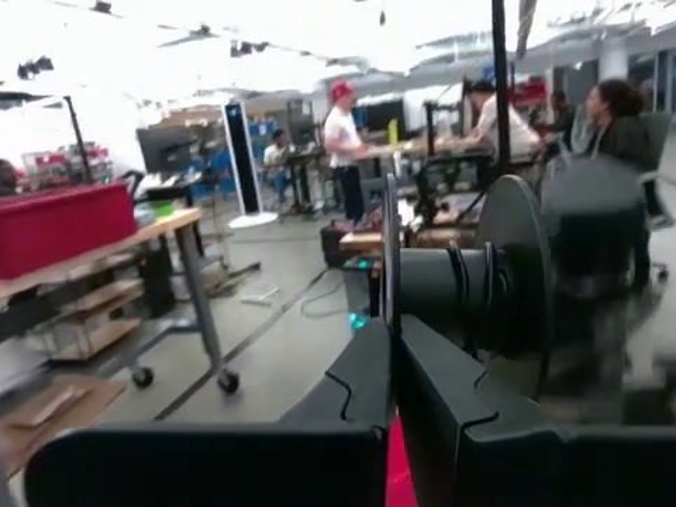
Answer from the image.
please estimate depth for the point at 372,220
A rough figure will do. Close to 249 cm.
